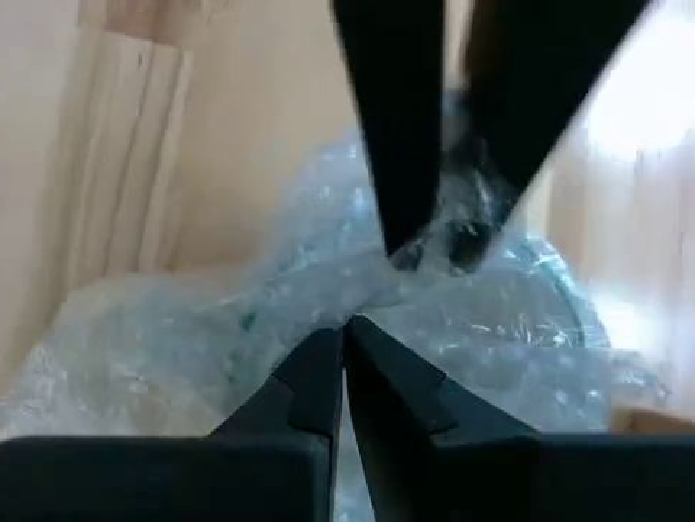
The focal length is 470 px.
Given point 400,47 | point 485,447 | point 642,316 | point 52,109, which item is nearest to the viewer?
point 485,447

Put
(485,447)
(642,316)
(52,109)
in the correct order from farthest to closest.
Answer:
1. (642,316)
2. (52,109)
3. (485,447)

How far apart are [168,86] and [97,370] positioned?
0.299 ft

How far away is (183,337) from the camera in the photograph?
0.463ft

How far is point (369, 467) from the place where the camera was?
8.2cm

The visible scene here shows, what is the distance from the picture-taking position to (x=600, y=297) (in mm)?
201

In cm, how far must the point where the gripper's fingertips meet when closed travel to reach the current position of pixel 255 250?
6.0

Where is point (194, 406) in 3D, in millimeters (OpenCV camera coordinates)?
(-47, 45, 141)

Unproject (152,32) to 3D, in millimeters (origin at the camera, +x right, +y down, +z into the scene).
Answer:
(-61, -72, 143)

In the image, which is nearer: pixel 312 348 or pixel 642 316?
pixel 312 348

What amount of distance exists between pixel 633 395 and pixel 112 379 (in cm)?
20.7

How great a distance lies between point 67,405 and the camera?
5.25 inches

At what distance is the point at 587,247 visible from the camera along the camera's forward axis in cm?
19.8

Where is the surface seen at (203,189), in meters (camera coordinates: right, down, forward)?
(-0.047, -0.023, 0.149)

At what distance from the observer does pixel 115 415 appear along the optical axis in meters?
0.136

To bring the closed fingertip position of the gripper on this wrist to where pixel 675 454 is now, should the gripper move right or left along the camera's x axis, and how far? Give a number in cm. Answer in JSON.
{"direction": "right", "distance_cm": 2.3}

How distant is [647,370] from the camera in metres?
0.211

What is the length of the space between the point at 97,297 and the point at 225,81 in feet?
0.261

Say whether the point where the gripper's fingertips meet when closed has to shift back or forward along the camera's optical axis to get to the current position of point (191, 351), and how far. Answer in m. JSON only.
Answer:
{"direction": "forward", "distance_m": 0.032}

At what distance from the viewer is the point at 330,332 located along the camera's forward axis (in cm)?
9.3

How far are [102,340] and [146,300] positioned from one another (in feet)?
0.058

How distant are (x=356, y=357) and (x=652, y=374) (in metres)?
0.182

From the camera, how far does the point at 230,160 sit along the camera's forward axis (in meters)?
0.151

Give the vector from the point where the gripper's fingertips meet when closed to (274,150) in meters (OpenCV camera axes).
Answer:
(-0.026, -0.056, 0.046)

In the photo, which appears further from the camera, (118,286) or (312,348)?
(118,286)

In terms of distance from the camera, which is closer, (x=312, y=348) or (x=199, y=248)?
(x=312, y=348)

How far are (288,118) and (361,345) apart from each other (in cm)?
9.7
